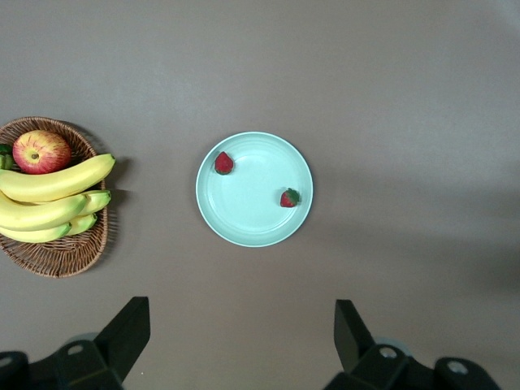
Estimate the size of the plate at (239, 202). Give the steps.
Physical span: about 19.8 cm
Edges: (196, 189), (312, 189)
Span in pixels = 312 - 196 = 116 px
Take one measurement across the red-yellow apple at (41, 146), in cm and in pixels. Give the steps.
Physical span: about 6.7 cm
Edges: (41, 130), (41, 173)
Span in pixels = 173 - 130 = 43 px
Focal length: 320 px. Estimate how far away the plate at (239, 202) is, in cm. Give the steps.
Depth = focal length * physical span / span in pixels = 320 * 19.8 / 116 = 54.6 cm
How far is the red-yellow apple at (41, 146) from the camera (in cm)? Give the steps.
Depth = focal length * physical span / span in pixels = 320 * 6.7 / 43 = 49.9 cm
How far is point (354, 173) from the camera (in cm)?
55.1
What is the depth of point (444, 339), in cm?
60.7
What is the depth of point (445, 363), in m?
0.099
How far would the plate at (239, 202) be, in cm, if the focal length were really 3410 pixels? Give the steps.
Depth = focal length * physical span / span in pixels = 3410 * 19.8 / 116 = 582.1 cm
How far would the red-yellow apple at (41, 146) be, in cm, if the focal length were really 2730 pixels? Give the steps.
Depth = focal length * physical span / span in pixels = 2730 * 6.7 / 43 = 425.4 cm
